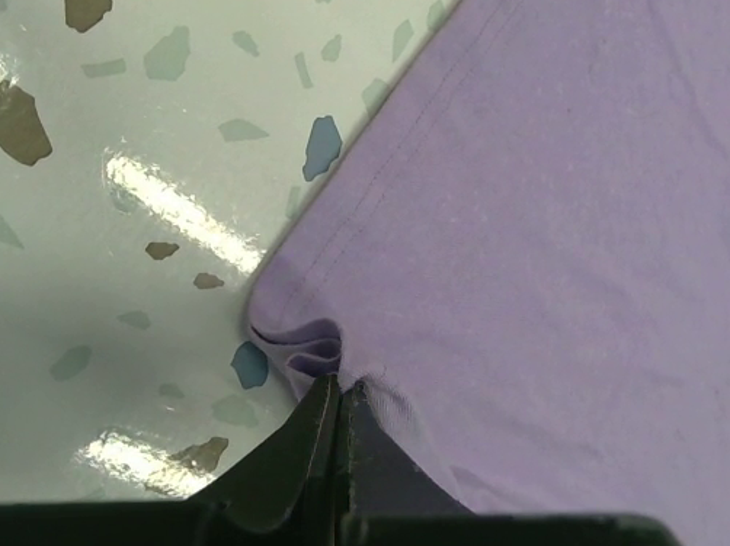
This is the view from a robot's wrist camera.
Query: the point at column 303, row 382 further than 40 cm from cam
Result: no
Query: Estimate the camera's range to the point at column 230, row 183. Give it in centimeters.
Result: Roughly 16.9 cm from the viewpoint.
Query: Estimate the camera's range to the point at column 111, row 115. Give it in centimeters.
Result: 15.0 cm.
